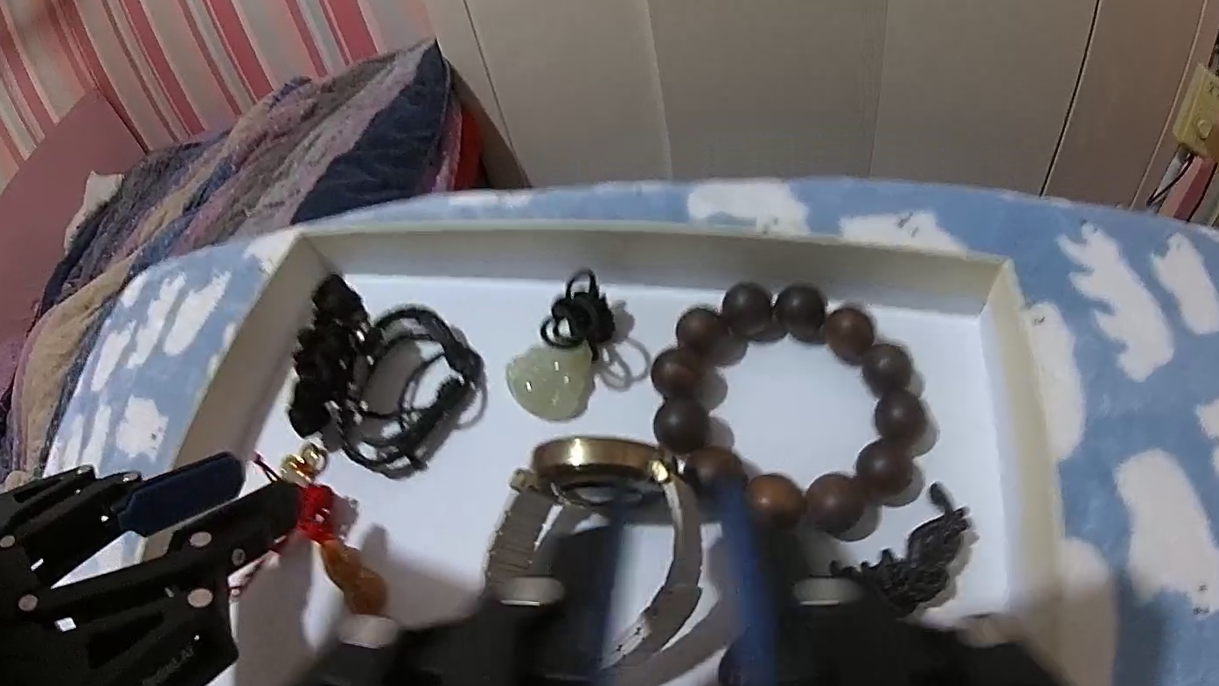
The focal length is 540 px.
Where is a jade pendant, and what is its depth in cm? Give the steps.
Location: (546, 379)
Opposite edges: (505, 380), (594, 385)
Size in the image = sqrt((594 - 505)^2 + (385 - 380)^2) = 89 px
Physical size ≈ 3.4 cm
Distance = focal length * physical size / size in the image = 540 * 3.4 / 89 = 20.6 cm
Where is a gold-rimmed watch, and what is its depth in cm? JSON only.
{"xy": [599, 475], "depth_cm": 13.9}
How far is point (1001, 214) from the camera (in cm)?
22.6
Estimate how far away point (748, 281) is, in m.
0.204
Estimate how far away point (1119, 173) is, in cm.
83.4
